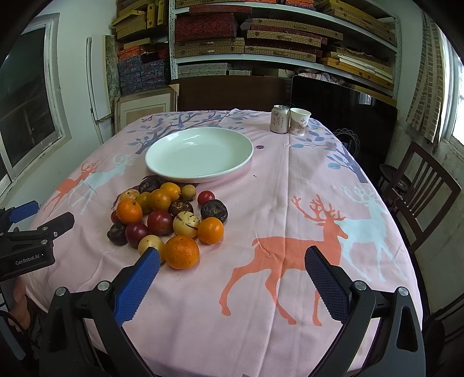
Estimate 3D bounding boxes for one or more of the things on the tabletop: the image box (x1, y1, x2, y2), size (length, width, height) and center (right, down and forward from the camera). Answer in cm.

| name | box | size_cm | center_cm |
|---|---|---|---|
| orange fruit | [162, 236, 200, 269] | [4.4, 3.6, 3.5] | [-6.3, 8.3, 20.8] |
| dark purple wrinkled fruit | [107, 223, 128, 246] | [3.4, 3.1, 1.8] | [-17.9, 7.2, 23.6] |
| orange fruit | [197, 217, 224, 244] | [3.5, 2.7, 2.8] | [-2.9, 6.2, 24.1] |

